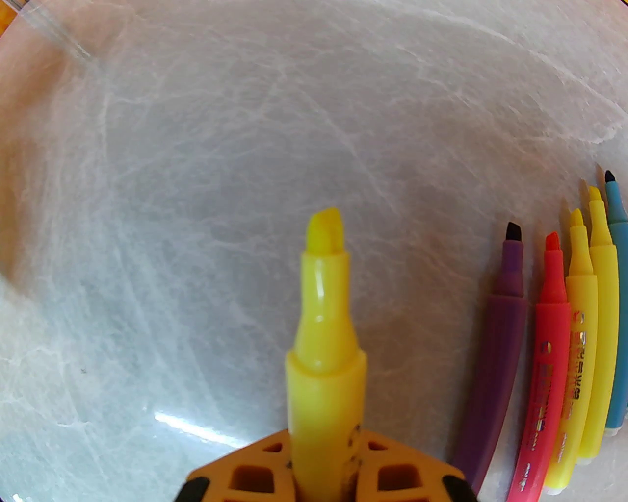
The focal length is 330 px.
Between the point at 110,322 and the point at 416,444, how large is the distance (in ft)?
0.438

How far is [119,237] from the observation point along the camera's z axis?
121 mm

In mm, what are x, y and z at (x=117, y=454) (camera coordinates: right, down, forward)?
(-96, 88, 116)

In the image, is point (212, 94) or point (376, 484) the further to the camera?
point (212, 94)

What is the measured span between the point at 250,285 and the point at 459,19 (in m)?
0.161

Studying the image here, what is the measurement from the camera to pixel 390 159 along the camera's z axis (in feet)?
0.369

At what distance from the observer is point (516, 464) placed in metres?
0.097

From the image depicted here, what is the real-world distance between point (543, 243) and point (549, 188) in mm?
24

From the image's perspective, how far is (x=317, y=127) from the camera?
0.116m

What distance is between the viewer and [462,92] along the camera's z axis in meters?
0.112

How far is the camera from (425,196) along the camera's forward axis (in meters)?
0.111

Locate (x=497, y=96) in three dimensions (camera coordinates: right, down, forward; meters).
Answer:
(0.078, -0.075, 0.110)

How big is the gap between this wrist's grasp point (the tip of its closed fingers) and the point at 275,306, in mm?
46

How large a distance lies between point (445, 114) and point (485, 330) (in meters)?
0.083

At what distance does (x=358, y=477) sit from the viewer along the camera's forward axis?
6.5cm

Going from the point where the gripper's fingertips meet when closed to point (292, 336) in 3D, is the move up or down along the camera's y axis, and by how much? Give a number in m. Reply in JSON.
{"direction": "up", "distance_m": 0.026}

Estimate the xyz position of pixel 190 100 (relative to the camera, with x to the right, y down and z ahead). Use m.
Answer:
(-0.055, -0.074, 0.122)

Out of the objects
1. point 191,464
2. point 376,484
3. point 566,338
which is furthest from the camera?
point 191,464

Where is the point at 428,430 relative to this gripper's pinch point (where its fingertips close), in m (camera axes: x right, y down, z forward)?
(0.039, 0.010, 0.016)

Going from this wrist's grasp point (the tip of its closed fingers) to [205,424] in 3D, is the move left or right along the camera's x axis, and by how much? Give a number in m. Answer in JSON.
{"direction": "left", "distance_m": 0.046}

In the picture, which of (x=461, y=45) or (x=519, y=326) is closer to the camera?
(x=519, y=326)

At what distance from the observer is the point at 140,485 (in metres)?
0.114

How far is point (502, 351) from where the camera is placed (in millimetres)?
94

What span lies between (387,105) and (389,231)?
51 mm

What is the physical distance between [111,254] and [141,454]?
0.091 meters

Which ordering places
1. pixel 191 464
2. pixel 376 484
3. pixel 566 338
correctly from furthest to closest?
1. pixel 191 464
2. pixel 566 338
3. pixel 376 484
